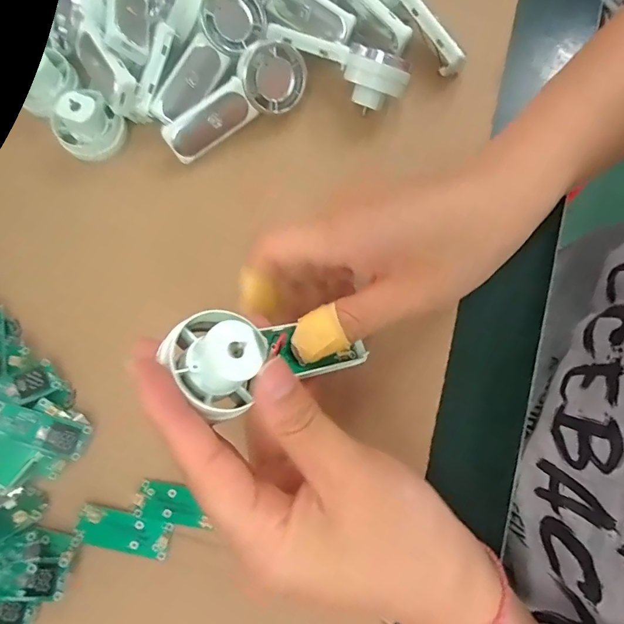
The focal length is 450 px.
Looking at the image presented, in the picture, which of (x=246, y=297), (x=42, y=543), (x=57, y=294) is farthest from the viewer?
(x=57, y=294)

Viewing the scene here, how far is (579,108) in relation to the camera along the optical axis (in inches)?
8.48

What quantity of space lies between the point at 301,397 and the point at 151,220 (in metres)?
0.177

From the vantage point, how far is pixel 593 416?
211 mm

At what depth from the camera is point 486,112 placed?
29.2cm

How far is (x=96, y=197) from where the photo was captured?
27.6 cm

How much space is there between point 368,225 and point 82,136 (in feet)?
0.652

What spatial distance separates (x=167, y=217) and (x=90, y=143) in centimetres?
6.2

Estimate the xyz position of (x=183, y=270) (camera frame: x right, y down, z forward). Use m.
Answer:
(-0.081, -0.026, 0.282)

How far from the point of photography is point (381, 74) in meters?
0.257

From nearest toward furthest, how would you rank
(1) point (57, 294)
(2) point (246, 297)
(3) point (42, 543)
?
(2) point (246, 297) → (3) point (42, 543) → (1) point (57, 294)

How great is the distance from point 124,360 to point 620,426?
254 millimetres

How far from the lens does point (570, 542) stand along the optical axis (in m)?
0.209

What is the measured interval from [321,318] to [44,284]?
18.1 cm

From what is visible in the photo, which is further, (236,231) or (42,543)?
(236,231)

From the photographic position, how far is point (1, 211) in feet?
0.899

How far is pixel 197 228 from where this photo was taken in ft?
0.927

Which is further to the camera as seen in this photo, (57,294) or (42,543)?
(57,294)

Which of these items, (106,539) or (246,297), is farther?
(106,539)

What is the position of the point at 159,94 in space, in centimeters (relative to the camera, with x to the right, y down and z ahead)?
(-9.3, -13.2, 27.1)

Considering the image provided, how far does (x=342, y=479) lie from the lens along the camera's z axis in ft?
0.490

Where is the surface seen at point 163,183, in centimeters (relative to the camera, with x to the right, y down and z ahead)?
(-9.2, -8.0, 27.8)

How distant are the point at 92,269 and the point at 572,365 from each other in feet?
0.927
